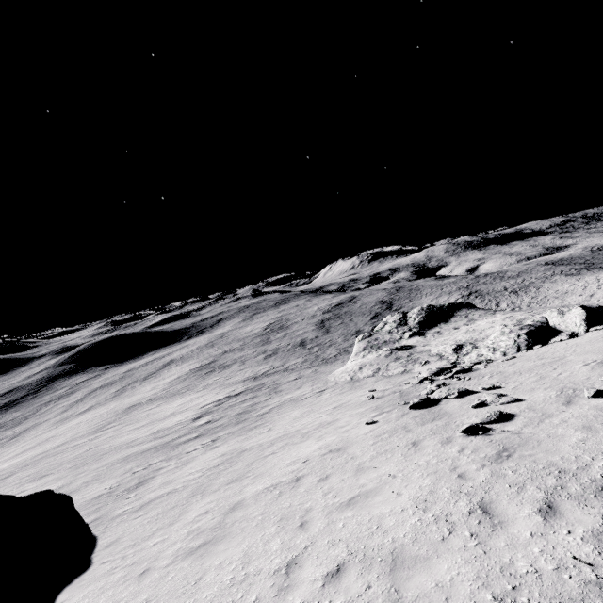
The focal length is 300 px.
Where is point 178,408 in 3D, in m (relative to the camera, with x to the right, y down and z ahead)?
(-14.67, 12.76, 35.97)

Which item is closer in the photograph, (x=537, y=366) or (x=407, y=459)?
(x=407, y=459)

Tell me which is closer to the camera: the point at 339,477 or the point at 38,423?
the point at 339,477

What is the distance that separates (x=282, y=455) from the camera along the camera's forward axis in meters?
13.2

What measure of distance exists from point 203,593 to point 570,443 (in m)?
9.11

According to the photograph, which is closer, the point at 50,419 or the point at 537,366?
the point at 537,366

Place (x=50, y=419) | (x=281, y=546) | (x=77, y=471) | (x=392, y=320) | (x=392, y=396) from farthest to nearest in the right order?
(x=50, y=419), (x=392, y=320), (x=77, y=471), (x=392, y=396), (x=281, y=546)

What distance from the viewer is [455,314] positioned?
4312cm

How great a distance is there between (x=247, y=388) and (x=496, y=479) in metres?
33.6

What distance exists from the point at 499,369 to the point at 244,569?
16796 millimetres

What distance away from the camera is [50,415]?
6962 centimetres

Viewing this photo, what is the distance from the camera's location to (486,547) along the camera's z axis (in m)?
5.15

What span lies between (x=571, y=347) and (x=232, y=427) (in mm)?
21990

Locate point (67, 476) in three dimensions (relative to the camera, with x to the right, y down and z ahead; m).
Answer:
(-16.00, 11.95, 20.61)

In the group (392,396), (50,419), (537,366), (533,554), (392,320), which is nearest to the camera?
(533,554)

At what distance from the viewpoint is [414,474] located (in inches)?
326

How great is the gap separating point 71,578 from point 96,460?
58.3 ft

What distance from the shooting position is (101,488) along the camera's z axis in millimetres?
16094

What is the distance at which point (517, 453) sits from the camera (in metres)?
7.75

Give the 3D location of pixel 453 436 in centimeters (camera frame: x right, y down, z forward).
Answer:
(500, 445, 991)

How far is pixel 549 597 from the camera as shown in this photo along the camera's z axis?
4062 mm

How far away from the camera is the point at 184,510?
10516mm

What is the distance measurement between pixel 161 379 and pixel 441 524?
70.5 metres
